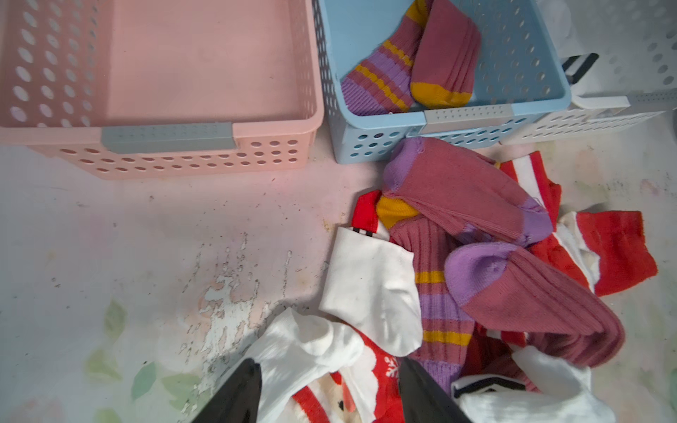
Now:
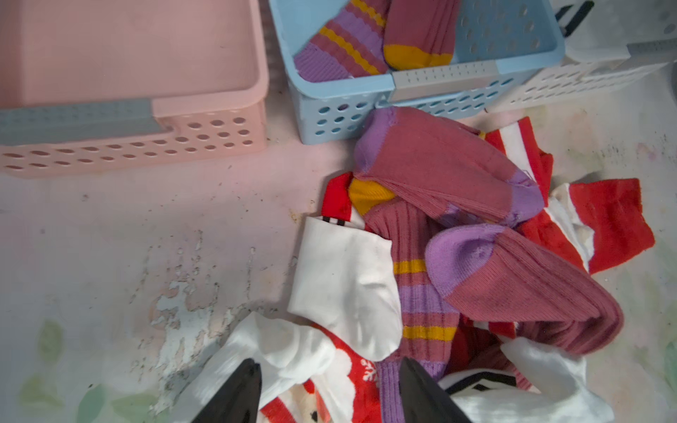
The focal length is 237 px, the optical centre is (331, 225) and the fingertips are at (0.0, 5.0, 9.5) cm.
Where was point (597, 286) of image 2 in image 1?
[600, 303]
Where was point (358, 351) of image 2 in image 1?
[384, 347]
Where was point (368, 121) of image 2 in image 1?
[398, 148]
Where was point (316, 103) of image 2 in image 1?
[357, 131]
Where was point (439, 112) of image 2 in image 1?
[459, 142]
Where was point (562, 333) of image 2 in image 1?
[569, 347]
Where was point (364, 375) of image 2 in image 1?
[386, 372]
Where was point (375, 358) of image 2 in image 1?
[400, 354]
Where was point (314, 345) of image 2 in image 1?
[346, 338]
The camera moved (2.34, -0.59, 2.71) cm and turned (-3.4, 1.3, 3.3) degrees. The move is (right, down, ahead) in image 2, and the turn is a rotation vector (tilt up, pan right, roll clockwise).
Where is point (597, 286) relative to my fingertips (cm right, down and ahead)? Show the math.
Match in image 1: (600, 303)
Lens distortion: small, but non-square pixels can throw off triangulation
Depth by eye: about 16.0 cm
Right of the camera: about 18.1 cm
Down from the camera: about 3.8 cm
From the fingertips = (right, down, depth) - fingertips = (18.1, 3.8, 16.0) - (0.0, 5.0, 9.5) = (18.1, -1.2, 6.5) cm
Between the fingers? no
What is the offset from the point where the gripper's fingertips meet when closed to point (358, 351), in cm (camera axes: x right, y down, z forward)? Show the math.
Match in image 1: (384, 347)
Lens distortion: small
Without the rotation = (384, 347) rotated by (3.4, -1.3, -3.3) degrees = (383, 326)
Disparity in x = 383 - 358 = 25 px
Pixels from centre = 383 - 331 = 52 px
Depth = (focal length * move right - pixels from centre * move ahead) / disparity = (237 * 2.34 - 52 * 2.71) / 25 = (554.58 - 140.92) / 25 = 413.66 / 25 = 16.5 cm
Right of the camera: about 1.9 cm
Down from the camera: about 8.2 cm
From the fingertips = (right, down, depth) - fingertips = (1.9, 8.2, 16.5) - (0.0, 5.0, 9.5) = (1.9, 3.2, 7.0) cm
Between the fingers? no
